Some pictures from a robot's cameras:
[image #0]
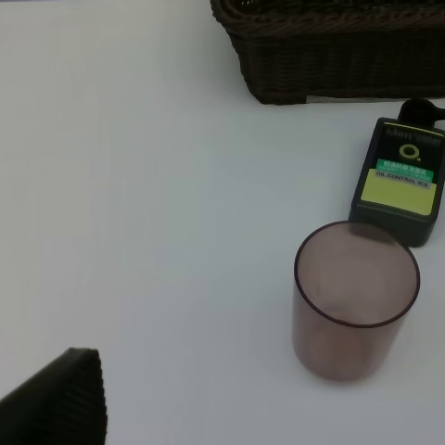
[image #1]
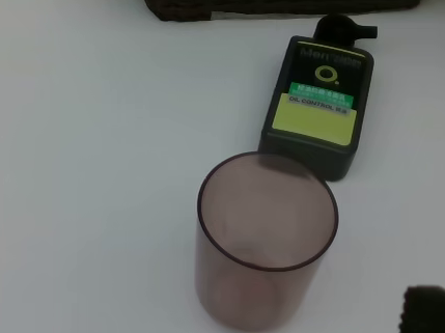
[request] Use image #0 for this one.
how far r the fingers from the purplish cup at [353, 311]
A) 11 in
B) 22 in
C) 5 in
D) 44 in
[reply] A
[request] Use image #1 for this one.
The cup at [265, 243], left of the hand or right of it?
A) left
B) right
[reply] B
